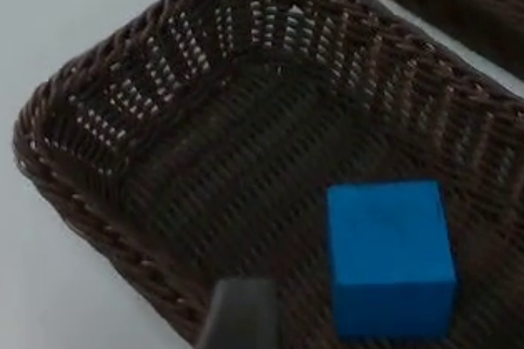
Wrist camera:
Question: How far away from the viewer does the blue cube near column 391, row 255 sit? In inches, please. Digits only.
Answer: 16.8

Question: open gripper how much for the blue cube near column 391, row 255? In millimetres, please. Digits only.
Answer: 51

